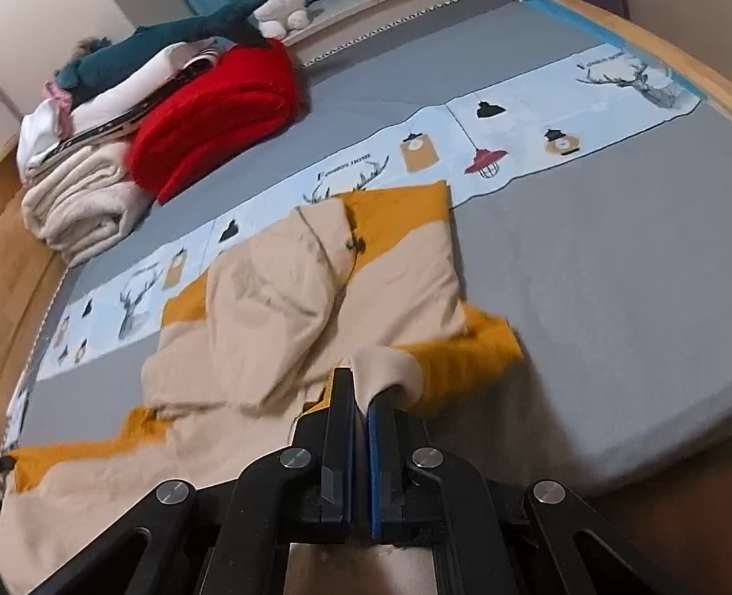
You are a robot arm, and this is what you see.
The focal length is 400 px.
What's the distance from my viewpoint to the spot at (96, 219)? 112.8 centimetres
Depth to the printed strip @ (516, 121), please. 61.8 centimetres
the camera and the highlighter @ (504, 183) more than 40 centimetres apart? no highlighter in this image
